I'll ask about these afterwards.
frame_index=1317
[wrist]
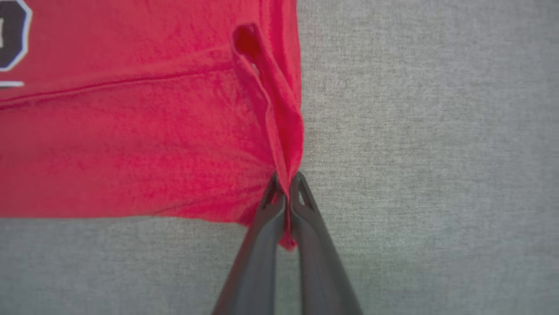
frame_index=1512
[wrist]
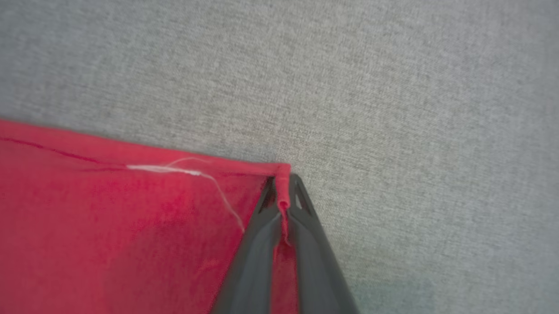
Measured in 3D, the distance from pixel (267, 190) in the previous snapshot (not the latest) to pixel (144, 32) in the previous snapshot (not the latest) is 96mm.
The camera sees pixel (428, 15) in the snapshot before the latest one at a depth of 106mm.
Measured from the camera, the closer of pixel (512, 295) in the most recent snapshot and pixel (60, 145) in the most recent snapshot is pixel (60, 145) in the most recent snapshot.
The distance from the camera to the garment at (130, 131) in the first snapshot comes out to 100mm.
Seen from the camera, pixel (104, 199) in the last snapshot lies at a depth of 86mm.
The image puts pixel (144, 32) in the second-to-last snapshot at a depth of 101mm.
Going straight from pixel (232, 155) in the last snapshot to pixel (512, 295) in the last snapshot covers 165mm.
